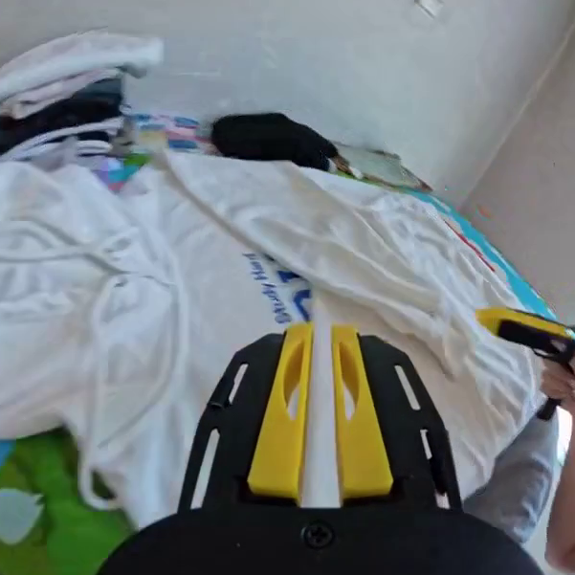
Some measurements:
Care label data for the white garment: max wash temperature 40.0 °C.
Compare the depth of the spot at x=148, y=487 and the spot at x=234, y=221. Which is farther?
=> The spot at x=234, y=221.
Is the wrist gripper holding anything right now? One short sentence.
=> No, its jaws aren't gripping anything; they're just above the white garment.
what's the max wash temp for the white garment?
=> 40.0 °C
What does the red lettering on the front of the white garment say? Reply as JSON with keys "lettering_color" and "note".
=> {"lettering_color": "blue", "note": "The lettering is blue, not red; the small line looks like 'Study Hard'."}
How far does the hoodie at x=102, y=284 lie from the point of view of this shot?
=> 22.2 centimeters.
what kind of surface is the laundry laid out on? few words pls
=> a bed with a colorful cover
